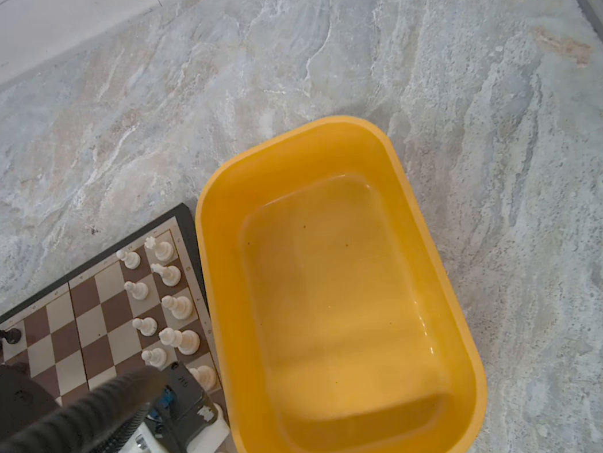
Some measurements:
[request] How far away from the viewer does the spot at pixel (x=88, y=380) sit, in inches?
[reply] Around 13.5 in.
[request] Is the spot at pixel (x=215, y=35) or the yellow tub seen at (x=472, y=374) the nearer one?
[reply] The nearer one is the yellow tub seen at (x=472, y=374).
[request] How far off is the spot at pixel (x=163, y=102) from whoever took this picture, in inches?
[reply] Approximately 18.5 in.
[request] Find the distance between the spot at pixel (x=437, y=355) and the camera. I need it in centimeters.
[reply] The depth is 29.7 cm.
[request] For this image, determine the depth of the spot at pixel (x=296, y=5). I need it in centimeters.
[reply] The camera is 47.3 cm from the spot at pixel (x=296, y=5).
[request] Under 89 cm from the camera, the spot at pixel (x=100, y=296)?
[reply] Yes.
